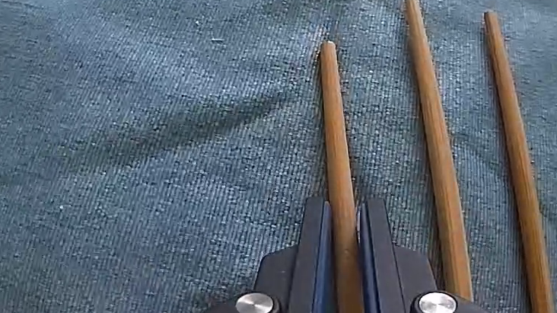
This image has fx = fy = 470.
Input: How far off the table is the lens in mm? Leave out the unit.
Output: 127
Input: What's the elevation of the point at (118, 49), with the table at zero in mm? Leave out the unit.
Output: 0
